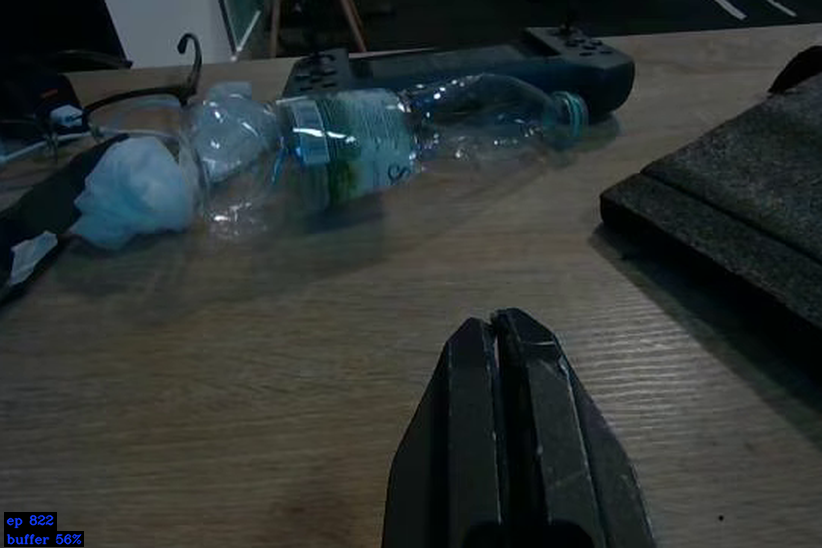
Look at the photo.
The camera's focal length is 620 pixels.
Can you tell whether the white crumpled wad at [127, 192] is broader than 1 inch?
yep
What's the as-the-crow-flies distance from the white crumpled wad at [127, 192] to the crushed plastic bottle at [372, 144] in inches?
4.4 inches
